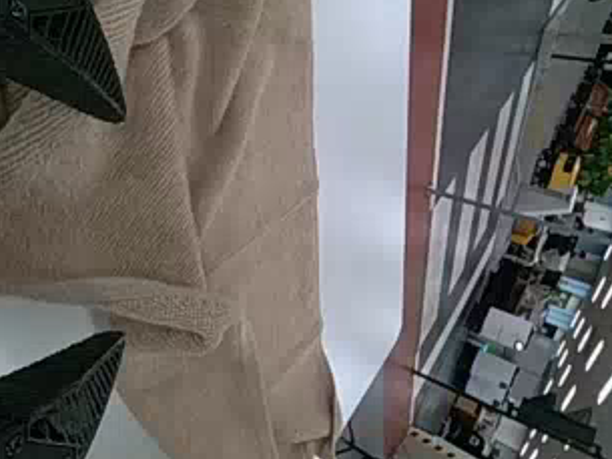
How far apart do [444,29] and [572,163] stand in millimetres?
7203

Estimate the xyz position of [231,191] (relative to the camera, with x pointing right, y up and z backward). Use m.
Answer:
(-0.055, 0.028, -0.320)

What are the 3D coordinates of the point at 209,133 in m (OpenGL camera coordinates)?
(-0.062, 0.062, -0.278)

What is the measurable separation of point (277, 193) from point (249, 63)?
0.357 ft

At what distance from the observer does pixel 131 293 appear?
9.29 inches

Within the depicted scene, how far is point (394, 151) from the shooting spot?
547 millimetres

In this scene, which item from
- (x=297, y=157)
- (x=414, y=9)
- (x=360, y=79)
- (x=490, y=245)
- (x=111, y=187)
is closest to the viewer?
(x=111, y=187)

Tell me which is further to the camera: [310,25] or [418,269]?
[418,269]

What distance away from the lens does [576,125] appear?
1057.3cm

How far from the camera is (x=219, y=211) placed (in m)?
0.316

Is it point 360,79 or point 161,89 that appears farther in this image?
point 360,79

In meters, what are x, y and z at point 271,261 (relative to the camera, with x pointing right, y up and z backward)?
(-0.030, -0.028, -0.381)

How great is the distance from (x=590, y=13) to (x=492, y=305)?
219.98 inches

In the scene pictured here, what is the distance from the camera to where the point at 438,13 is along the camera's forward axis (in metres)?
2.591

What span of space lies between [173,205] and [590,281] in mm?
12039

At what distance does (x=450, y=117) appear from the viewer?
134.31 inches

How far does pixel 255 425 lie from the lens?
38.1 centimetres

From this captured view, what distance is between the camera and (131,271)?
243 millimetres

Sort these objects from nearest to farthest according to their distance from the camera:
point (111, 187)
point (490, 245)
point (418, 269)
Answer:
point (111, 187) → point (418, 269) → point (490, 245)

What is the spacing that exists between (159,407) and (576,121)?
1266.2 cm

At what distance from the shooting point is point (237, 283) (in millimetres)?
348

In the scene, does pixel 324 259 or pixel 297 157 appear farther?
pixel 324 259

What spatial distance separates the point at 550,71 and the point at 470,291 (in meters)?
3.717
